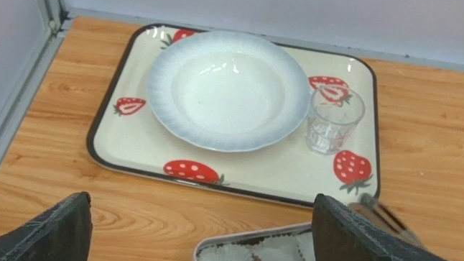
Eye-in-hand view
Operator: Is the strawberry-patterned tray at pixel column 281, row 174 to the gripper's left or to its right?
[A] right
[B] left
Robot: A
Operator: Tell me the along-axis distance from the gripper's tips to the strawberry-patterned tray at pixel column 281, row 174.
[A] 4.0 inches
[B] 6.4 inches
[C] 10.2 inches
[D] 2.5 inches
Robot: C
